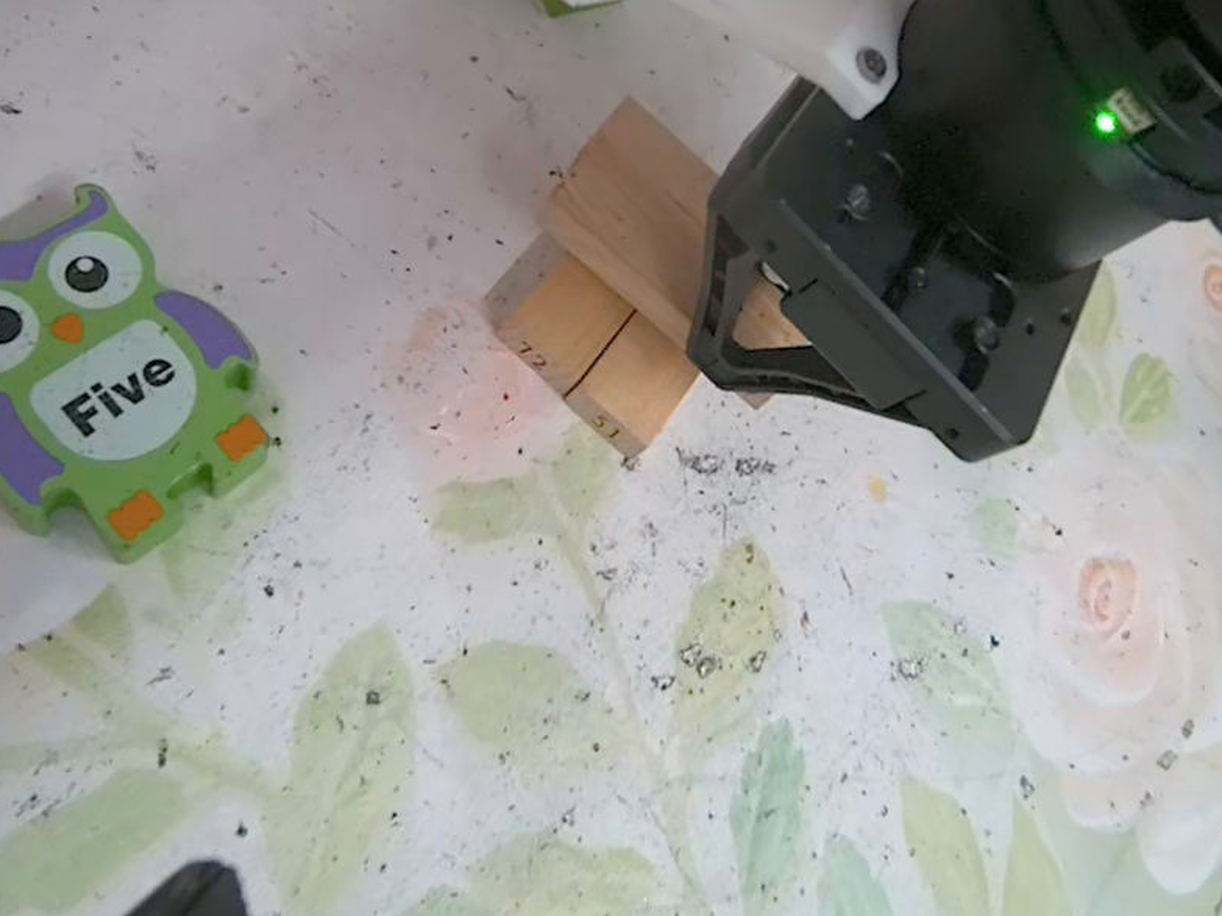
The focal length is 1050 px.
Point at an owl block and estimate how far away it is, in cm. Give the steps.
Location: (92, 370)
Endpoints: (0, 239), (178, 495)
Span in pixels = sqrt((178 - 0)^2 + (495 - 239)^2) = 312 px
Real span ≈ 6.4 cm
Distance = focal length * real span / span in pixels = 1050 * 6.4 / 312 = 21.5 cm
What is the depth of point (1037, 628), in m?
0.343
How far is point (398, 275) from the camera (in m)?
0.284
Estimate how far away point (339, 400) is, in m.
0.266
